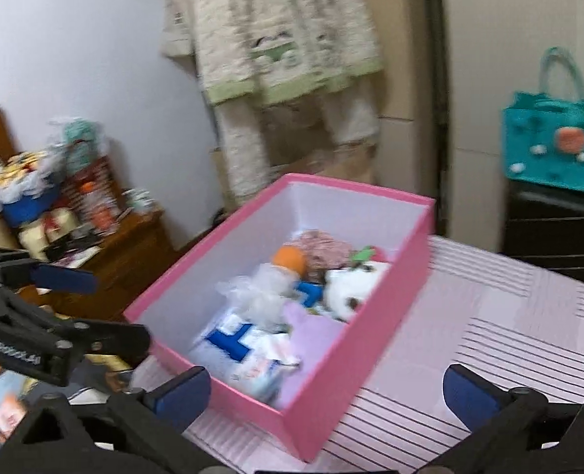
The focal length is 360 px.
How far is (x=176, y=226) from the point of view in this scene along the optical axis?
1.604 meters

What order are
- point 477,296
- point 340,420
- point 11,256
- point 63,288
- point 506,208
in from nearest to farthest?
point 11,256 → point 63,288 → point 340,420 → point 477,296 → point 506,208

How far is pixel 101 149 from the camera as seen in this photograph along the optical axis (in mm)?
1156

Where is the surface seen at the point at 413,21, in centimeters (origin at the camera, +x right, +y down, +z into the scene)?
(37.5, -73.0, 102.6)

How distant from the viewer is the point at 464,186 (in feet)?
3.629

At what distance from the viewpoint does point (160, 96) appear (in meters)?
1.361

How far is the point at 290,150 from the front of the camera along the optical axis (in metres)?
1.555

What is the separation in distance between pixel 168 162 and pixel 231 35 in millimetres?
788

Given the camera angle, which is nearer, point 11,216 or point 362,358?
point 362,358

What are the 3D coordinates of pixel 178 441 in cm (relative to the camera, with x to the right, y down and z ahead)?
(-2.4, 4.0, 6.4)

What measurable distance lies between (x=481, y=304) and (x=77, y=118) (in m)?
1.299

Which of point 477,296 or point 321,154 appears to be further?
point 321,154

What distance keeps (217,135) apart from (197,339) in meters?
1.340

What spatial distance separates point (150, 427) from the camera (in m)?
0.067

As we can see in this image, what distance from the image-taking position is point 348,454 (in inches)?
11.12

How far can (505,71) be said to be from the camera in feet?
2.691

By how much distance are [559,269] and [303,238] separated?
77.5 centimetres

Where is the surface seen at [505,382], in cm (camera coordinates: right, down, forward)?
(21.2, 14.0, 30.1)

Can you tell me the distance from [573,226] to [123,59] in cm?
156.2

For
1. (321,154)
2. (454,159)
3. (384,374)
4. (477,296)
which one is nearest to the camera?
(384,374)

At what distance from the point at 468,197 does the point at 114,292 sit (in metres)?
1.175

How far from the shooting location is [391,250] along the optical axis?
454mm

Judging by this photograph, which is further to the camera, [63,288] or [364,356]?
[364,356]
